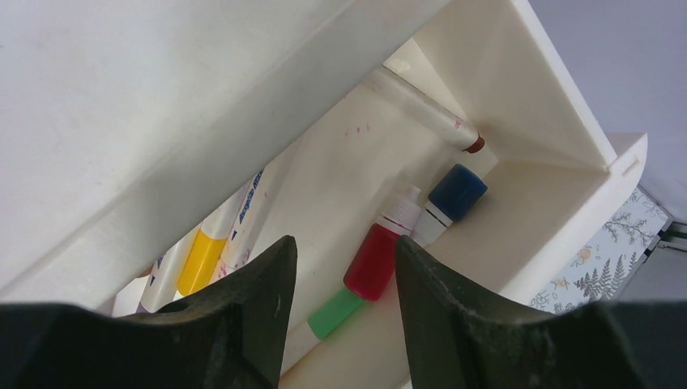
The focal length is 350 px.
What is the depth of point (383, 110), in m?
0.175
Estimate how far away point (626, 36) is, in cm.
26.3
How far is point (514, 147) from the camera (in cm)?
16.6
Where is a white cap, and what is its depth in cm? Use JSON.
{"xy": [402, 211], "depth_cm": 17.1}
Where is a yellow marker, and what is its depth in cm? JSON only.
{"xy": [215, 226], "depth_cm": 15.5}
